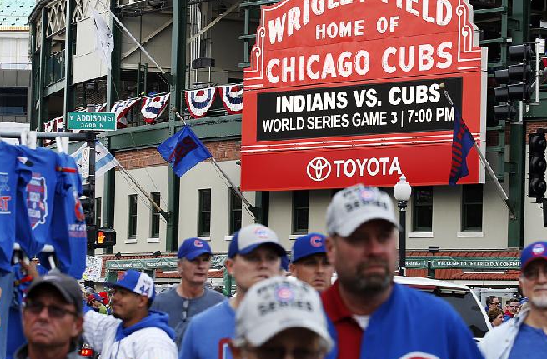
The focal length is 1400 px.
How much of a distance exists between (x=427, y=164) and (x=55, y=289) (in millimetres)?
32734

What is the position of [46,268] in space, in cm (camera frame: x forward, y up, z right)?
(1042, -66, -168)

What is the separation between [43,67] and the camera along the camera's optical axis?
5689 centimetres

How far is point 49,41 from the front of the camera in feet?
188

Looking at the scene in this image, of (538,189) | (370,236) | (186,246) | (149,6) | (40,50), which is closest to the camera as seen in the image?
(370,236)

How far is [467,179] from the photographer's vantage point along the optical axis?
121ft

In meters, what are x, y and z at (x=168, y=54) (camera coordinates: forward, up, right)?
(50.23, 4.47, -3.76)

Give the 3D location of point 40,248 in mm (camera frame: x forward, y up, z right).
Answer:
(10044, -494, -1663)

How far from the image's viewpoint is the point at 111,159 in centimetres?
3868

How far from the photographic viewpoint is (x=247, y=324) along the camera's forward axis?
12.5 ft

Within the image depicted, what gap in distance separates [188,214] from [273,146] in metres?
5.72

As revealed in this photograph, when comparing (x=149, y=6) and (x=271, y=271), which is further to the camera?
(x=149, y=6)

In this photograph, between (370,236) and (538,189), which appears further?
(538,189)

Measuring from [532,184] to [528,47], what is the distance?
242 centimetres

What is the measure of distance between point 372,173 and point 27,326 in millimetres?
33677

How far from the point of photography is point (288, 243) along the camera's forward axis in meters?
43.0

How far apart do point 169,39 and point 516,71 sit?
30287mm

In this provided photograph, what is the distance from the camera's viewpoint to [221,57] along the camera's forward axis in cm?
4958

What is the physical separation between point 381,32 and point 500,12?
344 cm

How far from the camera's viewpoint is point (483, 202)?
1493 inches

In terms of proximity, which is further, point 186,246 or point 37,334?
point 186,246

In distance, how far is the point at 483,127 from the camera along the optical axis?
36809 mm

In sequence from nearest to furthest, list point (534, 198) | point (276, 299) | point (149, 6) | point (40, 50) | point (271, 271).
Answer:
point (276, 299)
point (271, 271)
point (534, 198)
point (149, 6)
point (40, 50)
